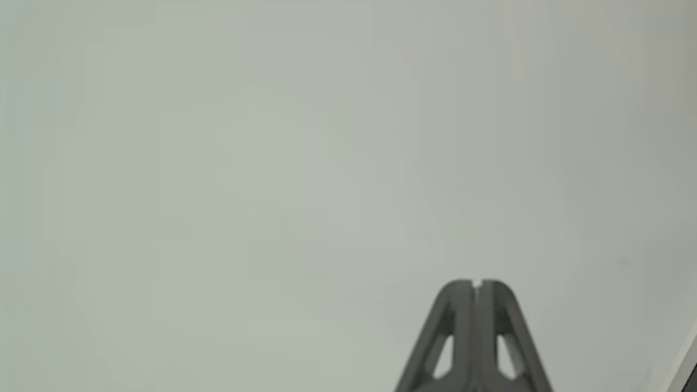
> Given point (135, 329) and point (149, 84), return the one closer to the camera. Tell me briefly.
Should be point (149, 84).
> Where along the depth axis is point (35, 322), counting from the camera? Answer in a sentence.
I'd estimate 80 cm.
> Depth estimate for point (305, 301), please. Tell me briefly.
Approximately 75 cm.
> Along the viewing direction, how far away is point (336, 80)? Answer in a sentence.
The camera is 63 cm from point (336, 80).
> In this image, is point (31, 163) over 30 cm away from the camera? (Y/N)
Y.
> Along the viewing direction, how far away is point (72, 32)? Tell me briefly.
Depth: 64 cm.
